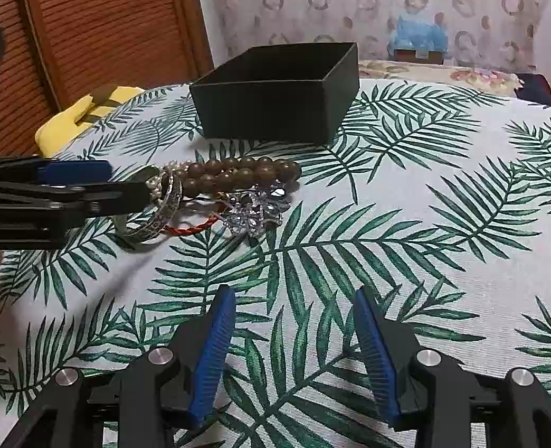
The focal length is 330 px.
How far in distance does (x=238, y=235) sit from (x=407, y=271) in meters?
0.101

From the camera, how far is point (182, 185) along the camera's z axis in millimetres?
217

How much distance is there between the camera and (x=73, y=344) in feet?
0.514

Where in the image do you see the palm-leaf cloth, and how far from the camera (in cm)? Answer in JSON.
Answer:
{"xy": [454, 227], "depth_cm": 16.9}

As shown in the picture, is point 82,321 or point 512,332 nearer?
point 512,332

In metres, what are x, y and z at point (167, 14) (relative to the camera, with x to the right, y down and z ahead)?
(-0.473, -0.876, 1.114)

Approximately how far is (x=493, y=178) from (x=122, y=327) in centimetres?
25.8

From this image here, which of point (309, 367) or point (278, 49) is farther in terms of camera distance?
point (278, 49)

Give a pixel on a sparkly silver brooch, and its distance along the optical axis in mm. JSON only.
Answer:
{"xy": [254, 208], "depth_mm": 199}

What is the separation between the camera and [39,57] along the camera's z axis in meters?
0.683

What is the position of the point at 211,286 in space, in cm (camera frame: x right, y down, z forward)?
(-3.5, 3.4, 17.3)

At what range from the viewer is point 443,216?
17.7 cm

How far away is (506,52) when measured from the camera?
1.424m

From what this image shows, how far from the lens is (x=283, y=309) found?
0.155m

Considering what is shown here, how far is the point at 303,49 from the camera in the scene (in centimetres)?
32.1

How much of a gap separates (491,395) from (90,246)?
25.2 cm

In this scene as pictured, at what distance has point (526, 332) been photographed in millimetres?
112

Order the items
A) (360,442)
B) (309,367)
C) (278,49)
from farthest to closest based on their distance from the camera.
(278,49)
(309,367)
(360,442)

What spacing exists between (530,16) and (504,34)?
0.240 metres
